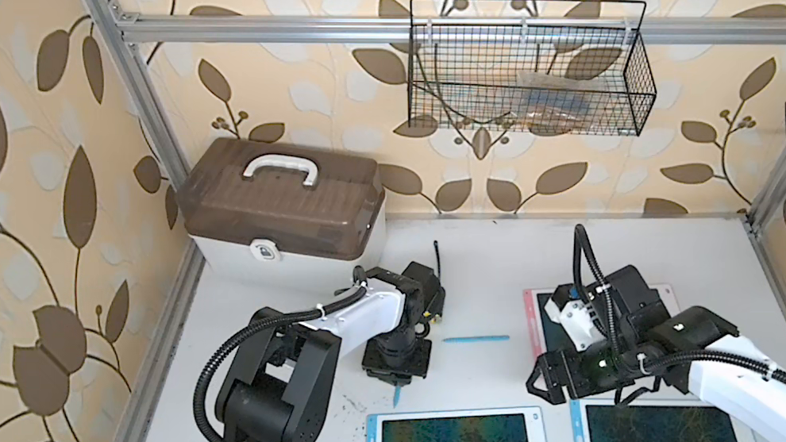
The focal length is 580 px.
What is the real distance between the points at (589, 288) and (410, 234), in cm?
61.9
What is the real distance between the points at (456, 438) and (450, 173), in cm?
53.0
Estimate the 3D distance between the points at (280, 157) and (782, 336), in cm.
95.4
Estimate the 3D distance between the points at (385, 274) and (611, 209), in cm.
66.4
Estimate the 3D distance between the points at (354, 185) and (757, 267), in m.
0.799
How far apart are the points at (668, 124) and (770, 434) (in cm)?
71.9
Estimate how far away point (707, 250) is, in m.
1.186
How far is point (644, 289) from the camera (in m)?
0.657
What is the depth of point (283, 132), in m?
1.107
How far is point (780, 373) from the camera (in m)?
0.517
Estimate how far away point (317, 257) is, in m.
0.992
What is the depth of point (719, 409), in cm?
56.7
